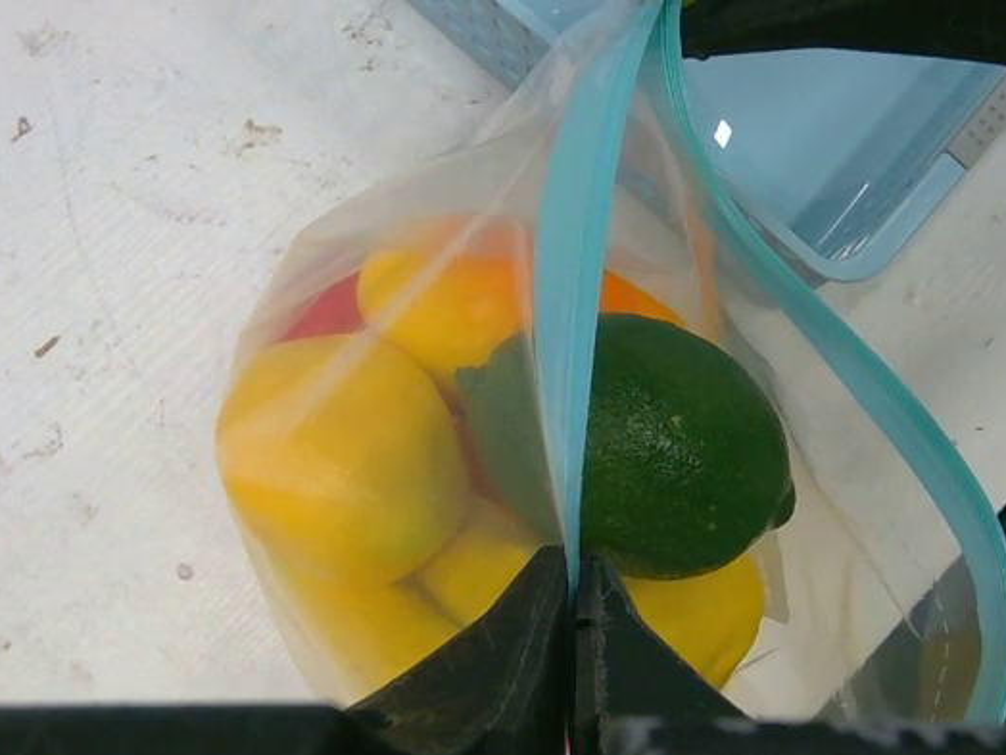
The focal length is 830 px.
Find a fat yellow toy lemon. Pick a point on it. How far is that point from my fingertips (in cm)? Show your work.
Where the fingertips would meet: pixel (577, 566), depth ~ 14.9 cm
Fat yellow toy lemon: pixel (336, 437), depth ~ 21.8 cm
Forward = object depth - fingertip depth = 21.8 - 14.9 = 6.9 cm
Right of the fingertips ~ -6.6 cm
Down from the fingertips ~ -2.6 cm
Total distance = sqrt(forward**2 + right**2 + down**2) = sqrt(6.9**2 + (-6.6)**2 + (-2.6)**2) = 9.9 cm
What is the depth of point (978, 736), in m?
0.033
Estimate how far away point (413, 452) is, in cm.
22.0
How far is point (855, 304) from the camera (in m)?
0.374
